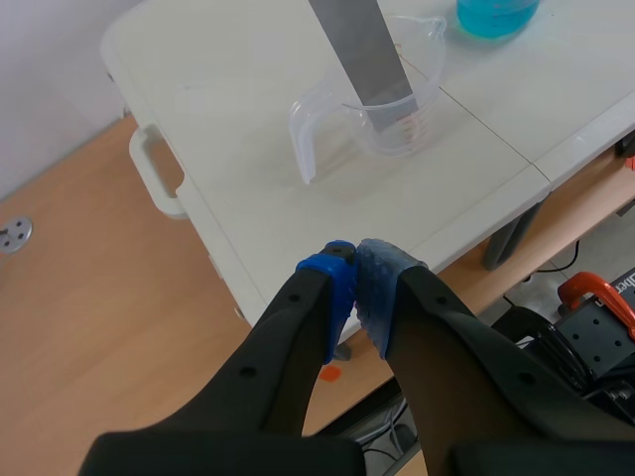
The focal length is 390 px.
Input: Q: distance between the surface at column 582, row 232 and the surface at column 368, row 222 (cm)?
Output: It comes to 34.5 centimeters.
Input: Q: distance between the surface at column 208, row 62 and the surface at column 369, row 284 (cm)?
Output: It comes to 44.1 centimeters.
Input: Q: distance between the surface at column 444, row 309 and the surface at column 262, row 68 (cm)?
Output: It comes to 42.5 centimeters.
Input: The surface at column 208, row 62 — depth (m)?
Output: 0.465 meters, roughly.
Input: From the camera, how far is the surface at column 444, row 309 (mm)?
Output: The surface at column 444, row 309 sits about 88 millimeters away.
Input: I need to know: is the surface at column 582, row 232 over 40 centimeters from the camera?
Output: yes
